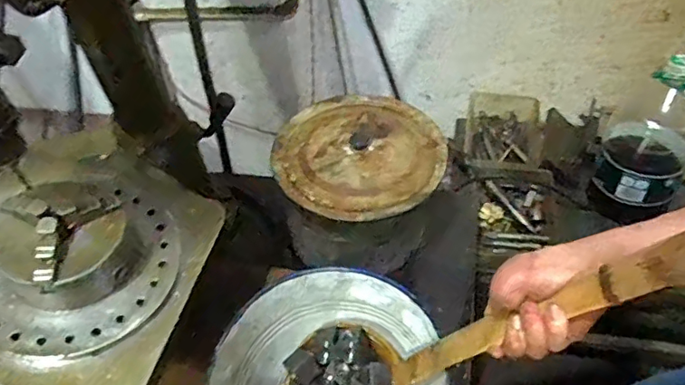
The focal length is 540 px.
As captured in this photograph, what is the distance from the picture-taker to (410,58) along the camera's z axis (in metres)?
1.48

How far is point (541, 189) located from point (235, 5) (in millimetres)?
788

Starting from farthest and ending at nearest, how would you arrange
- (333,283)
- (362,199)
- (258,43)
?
(258,43) → (362,199) → (333,283)

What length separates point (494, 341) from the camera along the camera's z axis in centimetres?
45.2

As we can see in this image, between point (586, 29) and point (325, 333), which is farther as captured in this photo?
point (586, 29)

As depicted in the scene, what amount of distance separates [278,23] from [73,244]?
2.596 ft

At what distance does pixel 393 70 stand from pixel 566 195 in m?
0.58

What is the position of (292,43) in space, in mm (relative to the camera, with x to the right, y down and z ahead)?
(-114, -339, 1243)

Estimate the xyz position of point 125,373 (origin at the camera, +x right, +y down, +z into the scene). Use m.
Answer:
(-0.209, 0.175, 0.526)

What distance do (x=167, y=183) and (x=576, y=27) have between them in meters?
1.13

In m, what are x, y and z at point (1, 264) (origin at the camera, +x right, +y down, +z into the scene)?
(-0.316, 0.067, 0.511)

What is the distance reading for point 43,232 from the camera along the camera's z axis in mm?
509

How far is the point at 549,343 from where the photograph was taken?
40.2cm

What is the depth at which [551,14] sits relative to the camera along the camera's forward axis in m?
1.33

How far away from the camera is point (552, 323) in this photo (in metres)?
0.39

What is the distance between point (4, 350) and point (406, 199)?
495 millimetres

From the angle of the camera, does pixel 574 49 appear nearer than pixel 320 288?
No

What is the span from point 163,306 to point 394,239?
39.3 cm

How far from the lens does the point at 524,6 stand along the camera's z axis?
52.42 inches

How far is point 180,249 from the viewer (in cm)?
61.2

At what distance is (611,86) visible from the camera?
1.45 metres

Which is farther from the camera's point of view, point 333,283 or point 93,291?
point 333,283

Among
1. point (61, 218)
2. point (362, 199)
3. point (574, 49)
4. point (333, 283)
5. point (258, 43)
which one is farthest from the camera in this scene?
point (574, 49)
